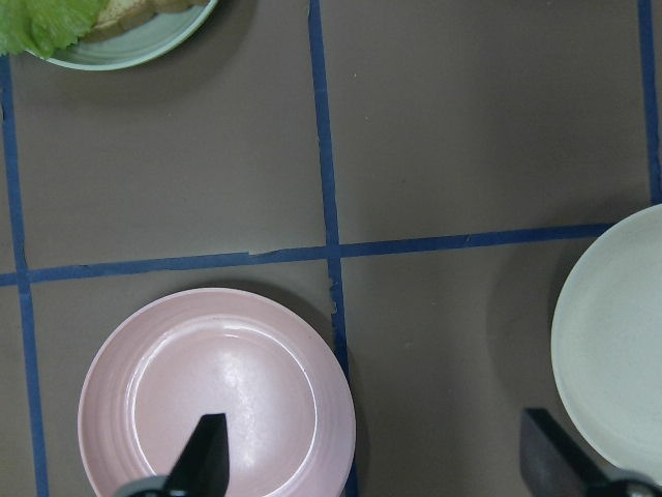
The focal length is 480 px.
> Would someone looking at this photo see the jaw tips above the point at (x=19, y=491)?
yes
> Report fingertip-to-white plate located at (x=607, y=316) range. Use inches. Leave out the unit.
10.4
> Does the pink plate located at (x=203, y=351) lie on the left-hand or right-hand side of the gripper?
left
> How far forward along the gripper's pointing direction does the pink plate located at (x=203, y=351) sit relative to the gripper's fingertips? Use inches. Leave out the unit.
8.1
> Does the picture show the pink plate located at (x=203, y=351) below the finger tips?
no
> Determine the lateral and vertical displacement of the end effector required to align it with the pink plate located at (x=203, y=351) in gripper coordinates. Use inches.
left by 4.5; down by 1.7
